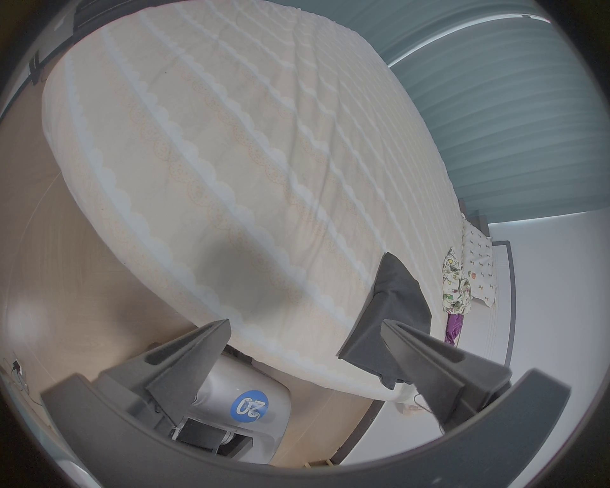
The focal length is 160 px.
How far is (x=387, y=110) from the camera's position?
1.317ft

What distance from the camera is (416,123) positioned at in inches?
24.76

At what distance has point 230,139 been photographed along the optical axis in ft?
0.477

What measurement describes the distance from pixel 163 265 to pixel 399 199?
0.423 m

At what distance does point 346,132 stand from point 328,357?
0.357 meters

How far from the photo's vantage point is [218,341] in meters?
0.077

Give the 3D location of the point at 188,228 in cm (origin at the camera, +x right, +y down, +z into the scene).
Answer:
(-9.8, -1.4, 12.3)

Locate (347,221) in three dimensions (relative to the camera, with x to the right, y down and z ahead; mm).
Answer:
(61, -33, 230)

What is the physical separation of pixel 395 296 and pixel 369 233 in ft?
0.365

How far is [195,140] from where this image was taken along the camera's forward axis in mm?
126

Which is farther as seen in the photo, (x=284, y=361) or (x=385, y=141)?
(x=385, y=141)

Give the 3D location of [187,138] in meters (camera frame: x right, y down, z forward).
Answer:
(-0.113, -0.103, 0.121)

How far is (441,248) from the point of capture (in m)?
0.544

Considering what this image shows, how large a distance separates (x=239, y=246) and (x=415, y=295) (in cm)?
32.0

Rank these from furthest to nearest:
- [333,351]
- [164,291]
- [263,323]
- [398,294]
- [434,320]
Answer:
[434,320] → [398,294] → [333,351] → [263,323] → [164,291]

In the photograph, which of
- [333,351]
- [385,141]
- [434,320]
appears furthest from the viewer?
[434,320]

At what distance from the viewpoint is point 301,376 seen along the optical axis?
18.9 cm

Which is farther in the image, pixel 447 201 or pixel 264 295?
pixel 447 201

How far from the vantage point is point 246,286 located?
5.81 inches

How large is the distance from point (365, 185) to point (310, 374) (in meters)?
0.303

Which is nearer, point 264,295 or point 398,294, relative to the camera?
point 264,295

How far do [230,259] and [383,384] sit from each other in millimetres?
390

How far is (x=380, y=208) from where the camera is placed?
0.284 meters
